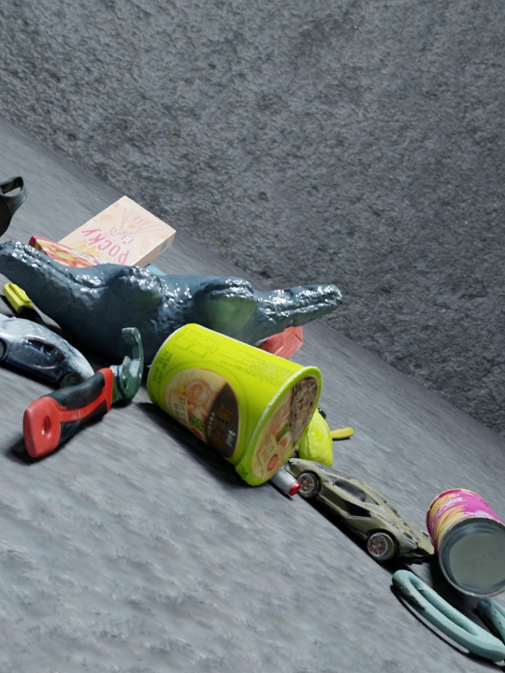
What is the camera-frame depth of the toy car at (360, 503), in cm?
78.5
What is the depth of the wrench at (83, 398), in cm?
61.8
